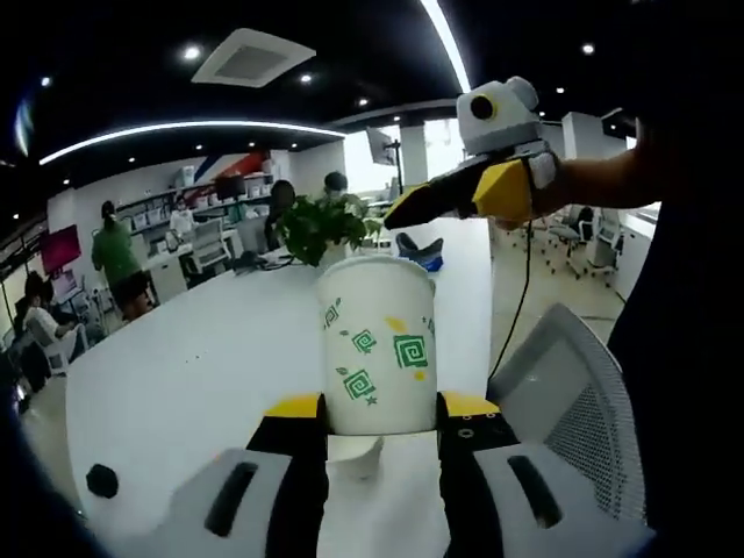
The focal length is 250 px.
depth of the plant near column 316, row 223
76.5 cm

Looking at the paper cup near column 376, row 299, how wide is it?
4.8 cm

